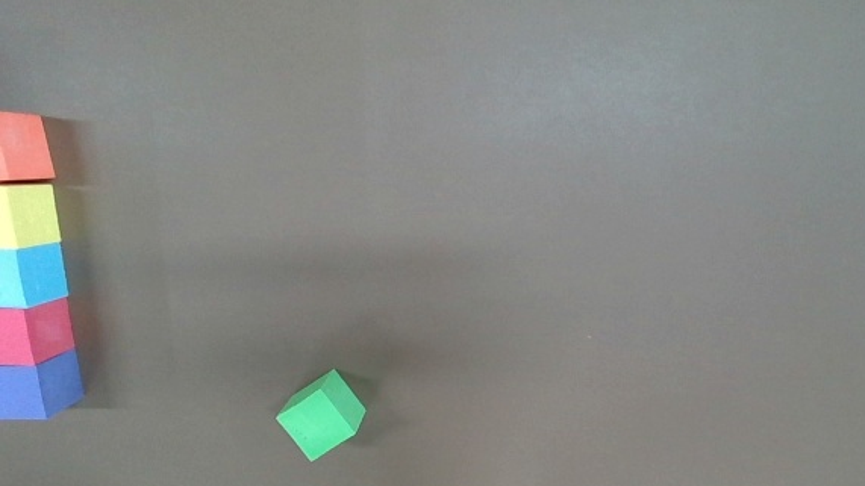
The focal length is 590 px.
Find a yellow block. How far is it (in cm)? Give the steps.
Pixel: (28, 215)
Endpoints: (30, 185), (30, 246)
Size in the image = 246 - 185 = 61 px
Real size: about 6.0 cm
Distance from the camera = focal length * real size / size in the image = 590 * 6.0 / 61 = 58.0 cm
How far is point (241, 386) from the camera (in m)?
0.662
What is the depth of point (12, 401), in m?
0.601
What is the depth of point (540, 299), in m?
0.634
